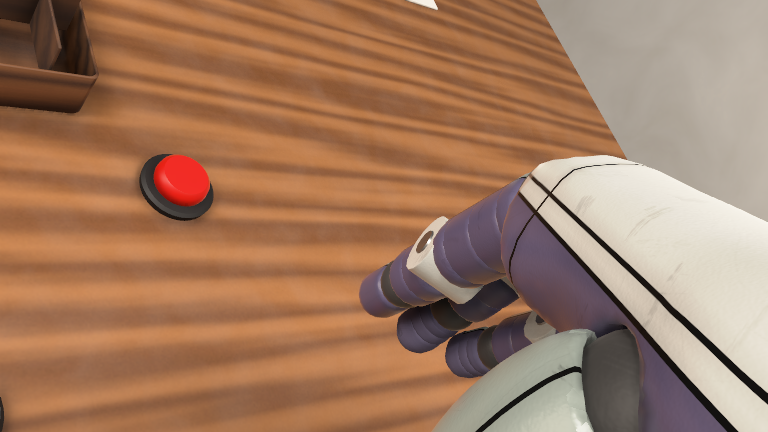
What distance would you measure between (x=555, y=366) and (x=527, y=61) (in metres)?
1.370

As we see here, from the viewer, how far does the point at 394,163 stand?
932mm

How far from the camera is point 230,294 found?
661 millimetres

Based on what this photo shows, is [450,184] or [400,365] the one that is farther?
[450,184]

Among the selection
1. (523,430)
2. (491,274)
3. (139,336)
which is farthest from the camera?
(139,336)

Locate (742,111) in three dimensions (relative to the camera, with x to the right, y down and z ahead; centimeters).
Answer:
(148.0, -43.1, 289.1)

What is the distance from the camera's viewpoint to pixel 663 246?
0.280 ft

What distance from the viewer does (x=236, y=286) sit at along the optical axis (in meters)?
0.670

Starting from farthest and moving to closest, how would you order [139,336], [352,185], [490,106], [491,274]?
[490,106]
[352,185]
[139,336]
[491,274]

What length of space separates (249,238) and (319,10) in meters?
0.446

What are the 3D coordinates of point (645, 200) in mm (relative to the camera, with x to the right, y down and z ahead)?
(37, -2, 98)

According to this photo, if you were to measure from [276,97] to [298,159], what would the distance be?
0.091m

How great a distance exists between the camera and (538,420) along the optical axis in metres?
0.079

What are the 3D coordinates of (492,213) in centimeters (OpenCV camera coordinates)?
(2.2, -0.1, 14.3)

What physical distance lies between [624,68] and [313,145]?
2772 millimetres

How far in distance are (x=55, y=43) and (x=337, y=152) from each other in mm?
360

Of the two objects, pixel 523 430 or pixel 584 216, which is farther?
pixel 584 216

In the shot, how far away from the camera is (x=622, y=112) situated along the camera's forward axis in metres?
3.275

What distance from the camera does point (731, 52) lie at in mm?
2925

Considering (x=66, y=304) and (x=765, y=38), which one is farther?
(x=765, y=38)

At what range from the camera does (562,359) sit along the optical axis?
83mm

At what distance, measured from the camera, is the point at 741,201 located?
9.481ft
